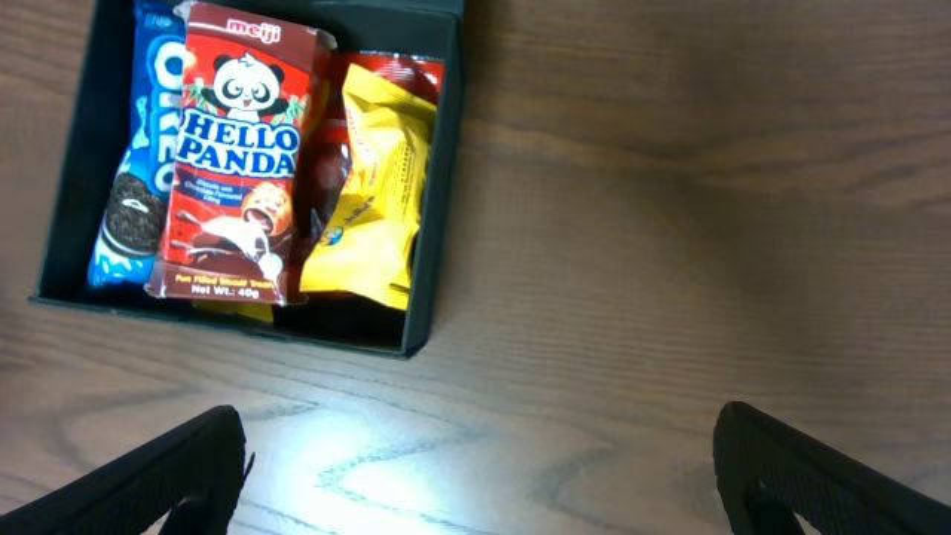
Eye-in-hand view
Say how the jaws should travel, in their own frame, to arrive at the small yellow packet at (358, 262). left 5.5 centimetres, then down 2.4 centimetres, then forward 14.0 centimetres
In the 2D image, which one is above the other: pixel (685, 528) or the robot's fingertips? the robot's fingertips
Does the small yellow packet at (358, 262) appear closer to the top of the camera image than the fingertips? yes
